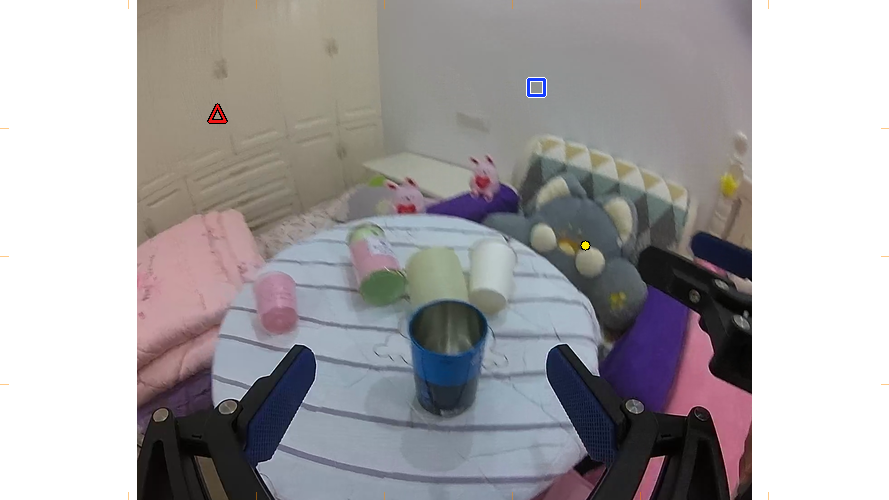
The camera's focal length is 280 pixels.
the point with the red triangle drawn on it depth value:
46 in.
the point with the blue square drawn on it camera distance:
42 in.
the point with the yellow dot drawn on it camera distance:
31 in.
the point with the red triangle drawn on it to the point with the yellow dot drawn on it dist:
82 in.
